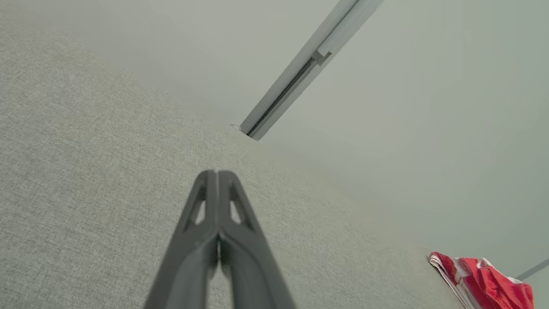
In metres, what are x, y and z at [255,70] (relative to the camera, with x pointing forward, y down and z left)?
(0.757, -0.191, 0.044)

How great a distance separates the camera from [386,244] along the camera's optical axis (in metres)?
0.514

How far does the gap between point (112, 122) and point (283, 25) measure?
0.515 meters

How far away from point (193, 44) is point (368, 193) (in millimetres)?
618

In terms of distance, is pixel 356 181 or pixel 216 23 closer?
pixel 216 23

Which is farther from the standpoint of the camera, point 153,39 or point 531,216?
point 531,216

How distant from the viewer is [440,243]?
109.8 centimetres

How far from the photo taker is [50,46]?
12.43 inches

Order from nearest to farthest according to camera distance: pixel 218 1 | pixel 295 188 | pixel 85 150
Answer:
pixel 85 150 → pixel 295 188 → pixel 218 1

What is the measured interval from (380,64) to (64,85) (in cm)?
66.5

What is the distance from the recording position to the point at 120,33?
672 mm

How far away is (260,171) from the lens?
1.347ft

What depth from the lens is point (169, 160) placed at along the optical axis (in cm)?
29.8

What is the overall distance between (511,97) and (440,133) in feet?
0.558

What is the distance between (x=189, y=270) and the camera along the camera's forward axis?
2.60 inches

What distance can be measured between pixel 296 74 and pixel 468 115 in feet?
1.415

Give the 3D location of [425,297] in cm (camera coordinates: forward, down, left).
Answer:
(45.5, 18.6, -19.4)

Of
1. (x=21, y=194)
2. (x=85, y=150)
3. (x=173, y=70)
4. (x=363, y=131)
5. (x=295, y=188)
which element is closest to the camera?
(x=21, y=194)

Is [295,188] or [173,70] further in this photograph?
[173,70]

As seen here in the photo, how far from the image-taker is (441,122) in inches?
34.06

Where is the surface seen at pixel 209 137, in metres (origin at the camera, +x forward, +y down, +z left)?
(0.392, -0.021, 0.078)

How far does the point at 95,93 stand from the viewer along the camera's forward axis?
303 millimetres

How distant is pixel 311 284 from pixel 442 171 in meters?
0.768
